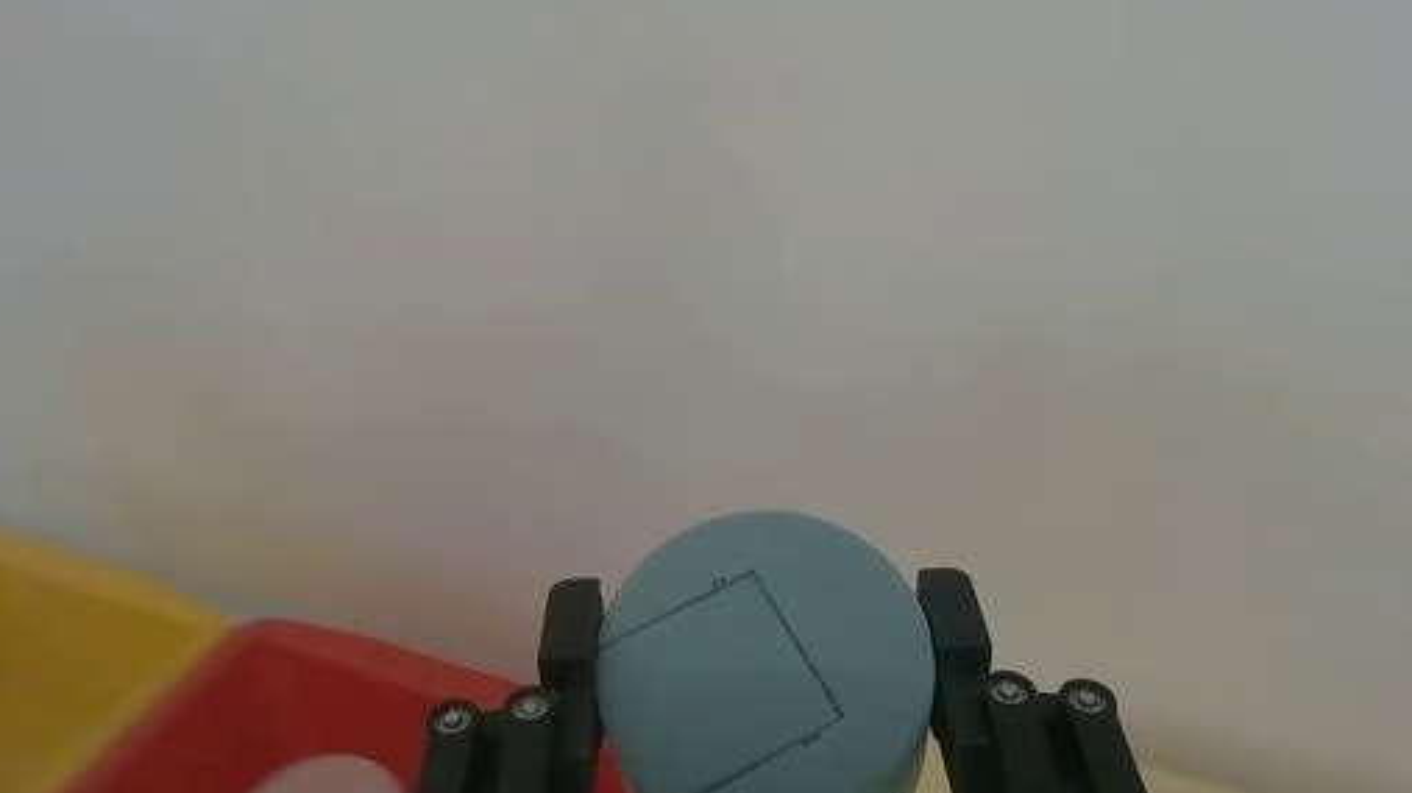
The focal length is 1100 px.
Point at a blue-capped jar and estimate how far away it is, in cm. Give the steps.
Location: (753, 677)
Opposite edges: (600, 681), (934, 671)
Apparent span = sqrt((934 - 600)^2 + (681 - 671)^2) = 334 px
True span: about 4.6 cm
Distance from the camera = focal length * true span / apparent span = 1100 * 4.6 / 334 = 15.1 cm
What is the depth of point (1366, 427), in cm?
25.7
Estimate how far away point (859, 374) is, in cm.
33.4
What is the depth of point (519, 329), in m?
0.409
